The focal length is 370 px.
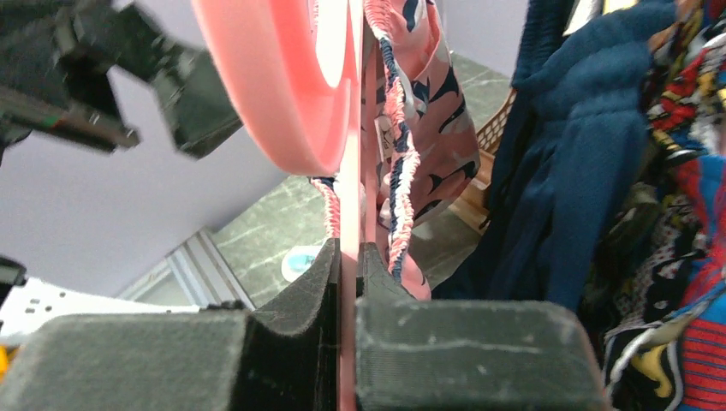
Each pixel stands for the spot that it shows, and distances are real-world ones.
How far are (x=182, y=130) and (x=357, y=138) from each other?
0.407 ft

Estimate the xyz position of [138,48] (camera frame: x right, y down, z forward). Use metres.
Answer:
(-0.134, -0.090, 0.213)

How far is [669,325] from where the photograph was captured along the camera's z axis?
153 millimetres

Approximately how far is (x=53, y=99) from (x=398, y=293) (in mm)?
150

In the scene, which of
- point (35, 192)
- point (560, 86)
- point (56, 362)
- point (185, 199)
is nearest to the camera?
point (56, 362)

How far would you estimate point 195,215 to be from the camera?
2.396 ft

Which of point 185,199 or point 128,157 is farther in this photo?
point 185,199

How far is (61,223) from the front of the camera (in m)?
0.58

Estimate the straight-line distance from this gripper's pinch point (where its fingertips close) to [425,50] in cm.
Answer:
12.1

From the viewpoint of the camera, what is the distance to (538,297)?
0.23 metres

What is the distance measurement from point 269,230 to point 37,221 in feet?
1.16

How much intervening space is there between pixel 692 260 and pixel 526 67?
19.2cm

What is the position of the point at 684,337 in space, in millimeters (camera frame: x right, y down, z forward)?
(124, 53, 145)

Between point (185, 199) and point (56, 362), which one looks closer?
point (56, 362)

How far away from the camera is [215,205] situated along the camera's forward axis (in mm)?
747

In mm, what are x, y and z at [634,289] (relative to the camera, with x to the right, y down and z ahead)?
(169, 55, 234)

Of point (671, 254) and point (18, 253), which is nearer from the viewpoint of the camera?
point (671, 254)

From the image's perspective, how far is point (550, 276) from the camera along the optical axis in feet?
0.67

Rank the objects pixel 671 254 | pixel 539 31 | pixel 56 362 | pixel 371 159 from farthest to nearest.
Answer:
pixel 539 31, pixel 671 254, pixel 371 159, pixel 56 362

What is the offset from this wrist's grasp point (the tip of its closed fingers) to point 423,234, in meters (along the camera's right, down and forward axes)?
(0.099, 0.034, 0.497)

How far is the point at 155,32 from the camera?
217 mm

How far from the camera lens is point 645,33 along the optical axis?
15.5cm

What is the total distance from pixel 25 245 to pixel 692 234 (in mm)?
802

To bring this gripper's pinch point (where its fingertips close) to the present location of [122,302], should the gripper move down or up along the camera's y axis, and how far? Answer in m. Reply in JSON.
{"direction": "down", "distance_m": 0.100}

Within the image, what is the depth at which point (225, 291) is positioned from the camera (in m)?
0.67

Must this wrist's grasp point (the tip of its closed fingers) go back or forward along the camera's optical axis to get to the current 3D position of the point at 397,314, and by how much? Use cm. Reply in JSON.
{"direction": "back", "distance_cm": 11.5}

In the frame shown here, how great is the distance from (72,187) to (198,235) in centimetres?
23.5
